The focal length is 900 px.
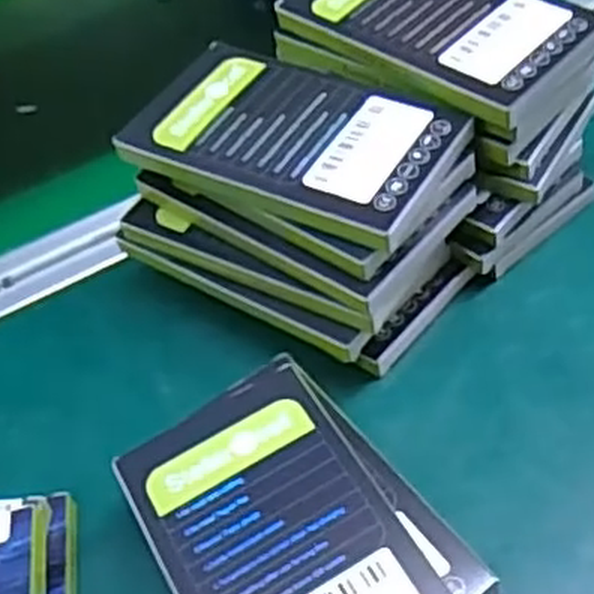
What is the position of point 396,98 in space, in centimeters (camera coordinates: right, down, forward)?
(4.3, -8.5, 38.6)

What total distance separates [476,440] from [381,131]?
5.30 inches

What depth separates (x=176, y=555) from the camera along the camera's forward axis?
1.047 feet

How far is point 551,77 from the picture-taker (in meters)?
0.38

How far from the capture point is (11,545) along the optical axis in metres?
0.33

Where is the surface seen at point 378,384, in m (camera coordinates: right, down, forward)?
(0.036, 0.039, 0.394)

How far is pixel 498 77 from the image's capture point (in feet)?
1.22

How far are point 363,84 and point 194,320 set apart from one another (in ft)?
0.44

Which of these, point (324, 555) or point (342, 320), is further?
point (342, 320)

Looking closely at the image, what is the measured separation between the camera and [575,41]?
37.9 cm

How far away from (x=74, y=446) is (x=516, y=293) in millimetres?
211

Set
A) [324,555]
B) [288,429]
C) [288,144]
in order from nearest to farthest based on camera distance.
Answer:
[324,555]
[288,429]
[288,144]

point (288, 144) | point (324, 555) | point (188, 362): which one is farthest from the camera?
point (188, 362)

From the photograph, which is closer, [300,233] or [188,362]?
[300,233]

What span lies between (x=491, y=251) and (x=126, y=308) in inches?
6.96

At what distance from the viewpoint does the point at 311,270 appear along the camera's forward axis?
37.3 centimetres

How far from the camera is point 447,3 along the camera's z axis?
0.41 m

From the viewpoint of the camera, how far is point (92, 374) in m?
0.43

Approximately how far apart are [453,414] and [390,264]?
0.07 m

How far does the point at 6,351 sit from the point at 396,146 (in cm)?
21.4

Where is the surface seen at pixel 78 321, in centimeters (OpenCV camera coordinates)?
(-10.4, 1.2, 45.1)

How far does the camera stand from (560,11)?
0.39m
